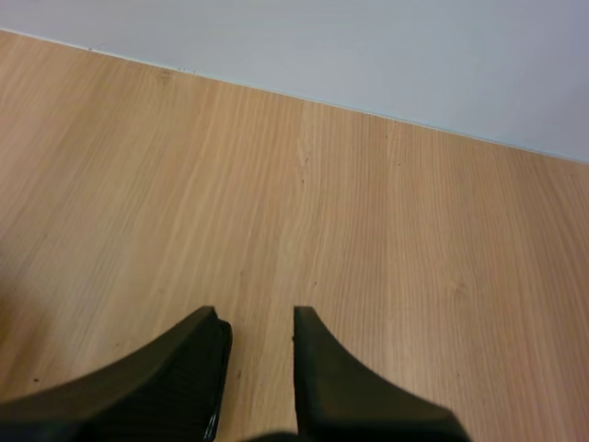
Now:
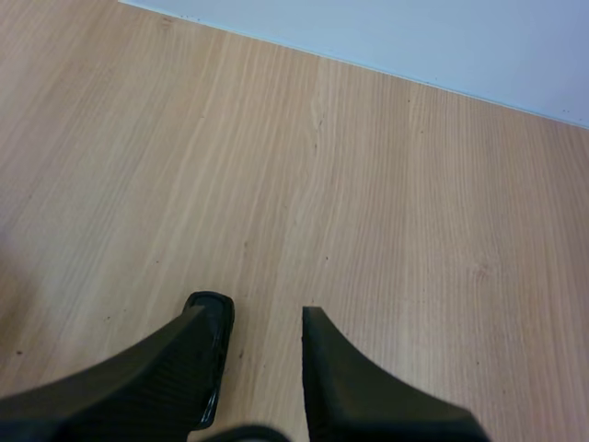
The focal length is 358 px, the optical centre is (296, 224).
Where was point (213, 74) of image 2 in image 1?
[208, 119]
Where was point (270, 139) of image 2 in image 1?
[261, 176]
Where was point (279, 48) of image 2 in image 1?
[267, 94]
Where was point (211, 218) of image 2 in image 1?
[209, 250]
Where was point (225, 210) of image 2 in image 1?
[221, 242]
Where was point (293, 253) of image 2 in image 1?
[284, 279]
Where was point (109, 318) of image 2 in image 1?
[117, 345]
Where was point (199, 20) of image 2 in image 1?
[194, 72]
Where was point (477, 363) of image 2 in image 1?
[457, 375]
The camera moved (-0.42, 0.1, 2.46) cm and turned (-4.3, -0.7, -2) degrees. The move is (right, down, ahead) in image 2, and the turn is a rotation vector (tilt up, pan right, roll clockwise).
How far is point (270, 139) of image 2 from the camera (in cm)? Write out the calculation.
In image 1: (261, 176)
Lens distortion: small
Corrected for the turn = (261, 176) rotated by (4.3, 0.7, 2) degrees = (267, 147)
Shift in y = 147 - 139 = 8 px, too small to triangulate
Estimated depth: about 26.4 cm
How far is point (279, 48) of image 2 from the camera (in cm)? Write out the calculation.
In image 1: (267, 94)
Lens distortion: small
Corrected for the turn = (267, 94) rotated by (4.3, 0.7, 2) degrees = (276, 62)
Shift in y = 62 - 48 = 14 px
Pixels from centre = 62 - 224 = -162 px
Depth = (focal length * move down - pixels from centre * move ahead) / shift = (358 * 0.1 - (-162) * 2.46) / 14 = (35.8 - (-398.52)) / 14 = 434.32 / 14 = 31.0 cm
